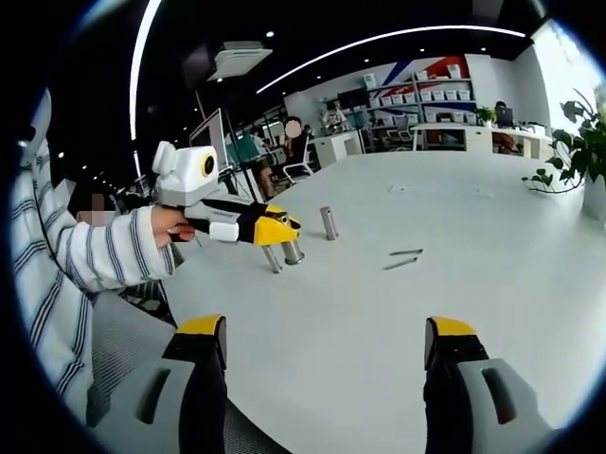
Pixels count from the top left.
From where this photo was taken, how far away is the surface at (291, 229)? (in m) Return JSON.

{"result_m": 0.220}

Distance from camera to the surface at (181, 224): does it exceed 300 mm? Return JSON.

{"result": false}

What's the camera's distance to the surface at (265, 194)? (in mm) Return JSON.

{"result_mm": 2492}

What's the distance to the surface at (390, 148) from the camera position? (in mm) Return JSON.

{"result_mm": 4361}

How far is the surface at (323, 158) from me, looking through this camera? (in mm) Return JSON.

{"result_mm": 3451}

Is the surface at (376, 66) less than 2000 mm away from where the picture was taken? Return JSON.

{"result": false}

